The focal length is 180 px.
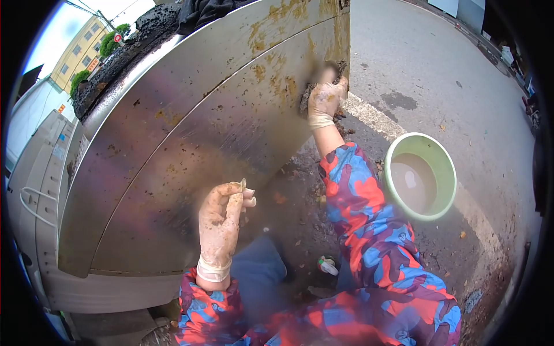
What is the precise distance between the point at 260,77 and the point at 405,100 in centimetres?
116.4

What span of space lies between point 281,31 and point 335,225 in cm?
35.9

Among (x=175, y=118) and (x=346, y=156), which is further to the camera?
(x=346, y=156)

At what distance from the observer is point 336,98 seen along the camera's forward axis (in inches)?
12.00

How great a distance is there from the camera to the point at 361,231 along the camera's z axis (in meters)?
0.26

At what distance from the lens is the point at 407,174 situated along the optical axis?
57.6 cm

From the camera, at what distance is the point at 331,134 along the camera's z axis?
1.014 ft

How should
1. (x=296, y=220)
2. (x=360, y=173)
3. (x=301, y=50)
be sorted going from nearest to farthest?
(x=301, y=50) < (x=360, y=173) < (x=296, y=220)

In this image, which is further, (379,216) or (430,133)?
(430,133)

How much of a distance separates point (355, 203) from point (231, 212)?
0.21m

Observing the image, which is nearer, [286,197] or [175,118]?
[175,118]

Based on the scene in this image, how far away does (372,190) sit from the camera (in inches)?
11.13

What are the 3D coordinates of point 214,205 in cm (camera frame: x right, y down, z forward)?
(-8.9, 4.9, 23.9)

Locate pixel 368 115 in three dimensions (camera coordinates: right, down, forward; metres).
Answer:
(0.552, -0.340, 0.916)

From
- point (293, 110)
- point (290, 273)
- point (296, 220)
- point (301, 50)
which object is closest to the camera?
point (301, 50)

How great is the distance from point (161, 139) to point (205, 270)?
196mm

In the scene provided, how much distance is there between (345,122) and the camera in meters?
0.94

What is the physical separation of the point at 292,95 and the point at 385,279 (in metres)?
0.35

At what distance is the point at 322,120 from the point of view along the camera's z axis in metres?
0.31

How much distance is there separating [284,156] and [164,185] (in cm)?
28.7

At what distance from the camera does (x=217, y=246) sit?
0.22 meters

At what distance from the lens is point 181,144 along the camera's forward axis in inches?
8.07

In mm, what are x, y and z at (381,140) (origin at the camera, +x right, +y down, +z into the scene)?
(576, -174, 837)
